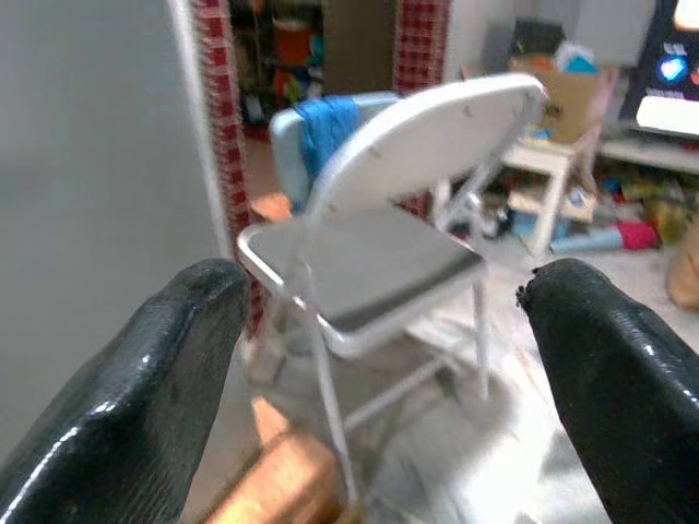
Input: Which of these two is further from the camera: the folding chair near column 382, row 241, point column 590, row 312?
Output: the folding chair near column 382, row 241
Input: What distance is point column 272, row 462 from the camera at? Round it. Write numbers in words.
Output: seventy centimetres
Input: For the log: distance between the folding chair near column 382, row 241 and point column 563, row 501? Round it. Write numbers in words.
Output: sixty-one centimetres
